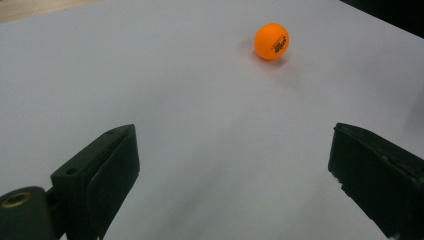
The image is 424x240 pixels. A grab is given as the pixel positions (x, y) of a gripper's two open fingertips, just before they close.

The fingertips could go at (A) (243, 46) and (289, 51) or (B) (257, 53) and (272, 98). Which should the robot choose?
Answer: A

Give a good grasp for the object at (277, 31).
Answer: [[234, 44], [301, 60]]

